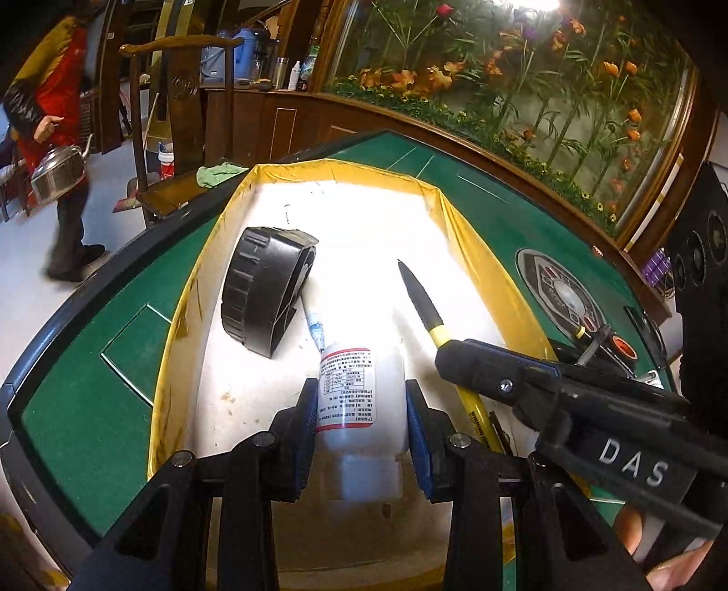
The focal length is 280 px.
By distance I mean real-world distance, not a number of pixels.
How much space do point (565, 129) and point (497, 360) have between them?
1527 millimetres

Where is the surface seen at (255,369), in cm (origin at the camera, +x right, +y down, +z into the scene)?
(-5.2, 2.8, 13.2)

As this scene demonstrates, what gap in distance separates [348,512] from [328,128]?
150.8 cm

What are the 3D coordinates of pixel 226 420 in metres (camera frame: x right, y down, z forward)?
(-0.060, 0.048, 0.111)

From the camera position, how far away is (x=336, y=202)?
0.790ft

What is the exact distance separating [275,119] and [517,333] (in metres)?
1.498

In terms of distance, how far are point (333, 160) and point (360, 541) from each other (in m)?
0.282

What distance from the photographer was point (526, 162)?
102.8 centimetres

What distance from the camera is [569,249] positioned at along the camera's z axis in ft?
1.483

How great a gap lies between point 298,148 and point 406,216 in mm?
1370

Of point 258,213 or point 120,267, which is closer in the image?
point 120,267

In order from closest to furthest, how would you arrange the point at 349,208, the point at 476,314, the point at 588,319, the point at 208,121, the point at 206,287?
the point at 206,287 < the point at 476,314 < the point at 349,208 < the point at 588,319 < the point at 208,121

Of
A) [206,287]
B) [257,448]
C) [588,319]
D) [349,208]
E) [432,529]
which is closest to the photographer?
[257,448]

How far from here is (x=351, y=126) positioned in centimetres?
115.2

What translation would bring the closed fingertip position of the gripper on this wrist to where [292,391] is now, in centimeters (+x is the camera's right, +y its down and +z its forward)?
(-3.3, 0.3, 0.1)

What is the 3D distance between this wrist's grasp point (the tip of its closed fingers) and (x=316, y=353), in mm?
33

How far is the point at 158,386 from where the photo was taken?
0.257 ft

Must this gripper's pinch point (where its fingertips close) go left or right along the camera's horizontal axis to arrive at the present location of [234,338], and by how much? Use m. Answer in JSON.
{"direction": "left", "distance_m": 0.063}

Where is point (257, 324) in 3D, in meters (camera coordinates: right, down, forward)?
(-0.045, 0.004, 0.117)

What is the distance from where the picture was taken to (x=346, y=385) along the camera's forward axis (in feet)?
0.299

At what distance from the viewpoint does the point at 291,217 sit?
0.717 ft

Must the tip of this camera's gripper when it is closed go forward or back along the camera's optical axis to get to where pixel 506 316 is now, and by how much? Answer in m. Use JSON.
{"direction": "forward", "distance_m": 0.045}

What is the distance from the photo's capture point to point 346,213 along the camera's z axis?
23.6 cm

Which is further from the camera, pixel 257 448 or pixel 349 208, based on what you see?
pixel 349 208

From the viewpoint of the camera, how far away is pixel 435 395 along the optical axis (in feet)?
0.492

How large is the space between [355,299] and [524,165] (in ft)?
4.502

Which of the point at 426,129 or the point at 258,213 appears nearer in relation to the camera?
the point at 258,213
